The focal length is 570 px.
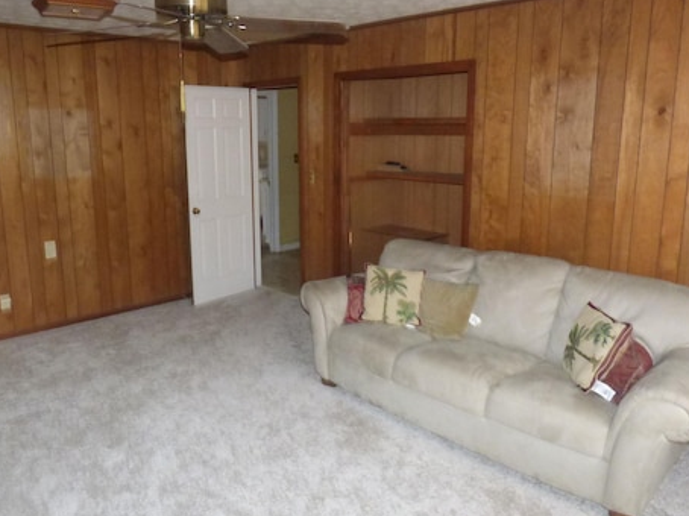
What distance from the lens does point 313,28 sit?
2390 mm

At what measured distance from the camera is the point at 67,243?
15.1 ft

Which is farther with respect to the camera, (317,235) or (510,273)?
(317,235)

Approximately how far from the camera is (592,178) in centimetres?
347

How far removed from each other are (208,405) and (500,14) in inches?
120

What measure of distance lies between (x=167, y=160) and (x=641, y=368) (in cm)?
411

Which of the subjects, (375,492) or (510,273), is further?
(510,273)

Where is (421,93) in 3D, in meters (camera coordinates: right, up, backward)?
(0.66, 1.44, -4.94)

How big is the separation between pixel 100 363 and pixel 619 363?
3.20 meters

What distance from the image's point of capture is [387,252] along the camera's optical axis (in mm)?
3857

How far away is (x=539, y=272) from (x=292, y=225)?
4509 mm

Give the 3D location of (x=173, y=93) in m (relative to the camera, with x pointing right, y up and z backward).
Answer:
(-1.54, 1.49, -5.04)

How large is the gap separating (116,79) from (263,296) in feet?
7.66

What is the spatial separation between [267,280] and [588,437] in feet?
13.3

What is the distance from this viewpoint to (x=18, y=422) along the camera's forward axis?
123 inches

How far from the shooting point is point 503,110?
3784mm

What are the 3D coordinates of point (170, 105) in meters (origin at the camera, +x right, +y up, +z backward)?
(-1.57, 1.38, -5.05)

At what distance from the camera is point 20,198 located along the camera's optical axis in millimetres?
4281

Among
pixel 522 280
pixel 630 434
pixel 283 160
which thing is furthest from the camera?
pixel 283 160

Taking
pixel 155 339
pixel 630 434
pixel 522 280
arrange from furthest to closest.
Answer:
pixel 155 339, pixel 522 280, pixel 630 434

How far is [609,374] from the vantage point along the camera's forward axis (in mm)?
2595

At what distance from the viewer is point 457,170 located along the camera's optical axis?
15.8ft

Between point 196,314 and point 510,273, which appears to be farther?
point 196,314
